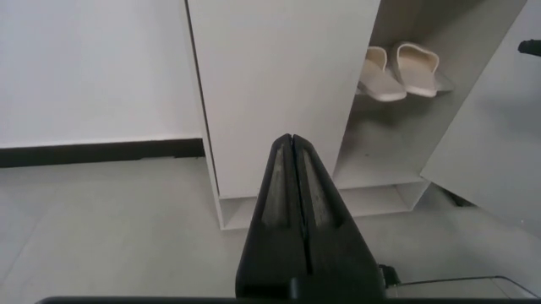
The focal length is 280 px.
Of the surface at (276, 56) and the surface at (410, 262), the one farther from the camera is the surface at (410, 262).
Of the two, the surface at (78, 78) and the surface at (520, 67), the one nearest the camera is the surface at (520, 67).
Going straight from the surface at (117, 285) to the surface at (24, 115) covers 444mm.
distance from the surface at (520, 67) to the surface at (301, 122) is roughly 314mm
